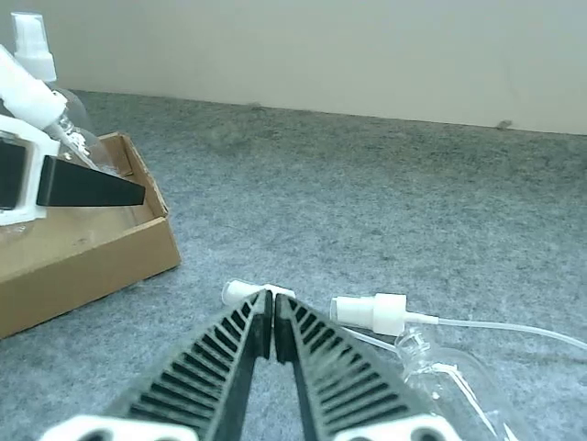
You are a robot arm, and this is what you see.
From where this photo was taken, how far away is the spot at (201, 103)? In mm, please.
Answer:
approx. 500 millimetres
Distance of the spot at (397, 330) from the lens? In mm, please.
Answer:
approx. 220 millimetres
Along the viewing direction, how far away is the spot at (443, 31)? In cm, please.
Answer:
approx. 37.2 centimetres
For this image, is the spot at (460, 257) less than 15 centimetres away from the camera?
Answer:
no
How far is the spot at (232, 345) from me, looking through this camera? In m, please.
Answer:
approx. 0.104 metres
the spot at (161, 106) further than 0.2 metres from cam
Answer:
yes
